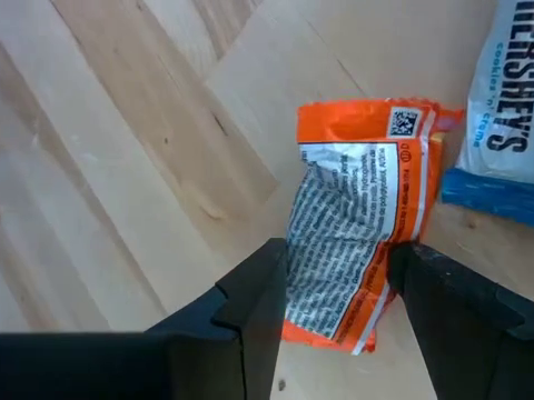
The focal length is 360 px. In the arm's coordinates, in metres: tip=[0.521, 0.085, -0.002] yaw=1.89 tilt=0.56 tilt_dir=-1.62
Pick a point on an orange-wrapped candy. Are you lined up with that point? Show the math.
Orange-wrapped candy: pixel (348, 211)
Where the gripper would land: (353, 258)
Error right in the picture ≈ 0.005 m
Error up in the picture ≈ 0.017 m
Picture right, in the arm's axes = (cos(yaw), sin(yaw)) = (cos(1.89), sin(1.89)) = (-0.314, 0.949)
Picture up, in the arm's axes = (-sin(yaw), cos(yaw)) = (-0.949, -0.314)
Move = error right × picture right + error up × picture up = 0.005 × (-0.314, 0.949) + 0.017 × (-0.949, -0.314) = (-0.018, -0.001) m
Target = tip + move = (0.521, 0.085) + (-0.018, -0.001) = (0.503, 0.084) m
Length of the move = √((-0.018)² + (-0.001)²) = 0.018 m
Lined up (within 0.02 m)? 0.018 < 0.02, so yes
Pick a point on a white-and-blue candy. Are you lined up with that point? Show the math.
White-and-blue candy: pixel (527, 106)
Where the gripper would land: (353, 258)
Error right in the picture ≈ 0.042 m
Error up in the picture ≈ 0.042 m
Picture right, in the arm's axes = (cos(yaw), sin(yaw)) = (cos(1.89), sin(1.89)) = (-0.314, 0.949)
Picture up, in the arm's axes = (-sin(yaw), cos(yaw)) = (-0.949, -0.314)
Move = error right × picture right + error up × picture up = 0.042 × (-0.314, 0.949) + 0.042 × (-0.949, -0.314) = (-0.053, 0.027) m
Target = tip + move = (0.521, 0.085) + (-0.053, 0.027) = (0.468, 0.112) m
Length of the move = √((-0.053)² + 0.027²) = 0.059 m
Lined up (within 0.02 m)? 0.059 ≥ 0.02, so no
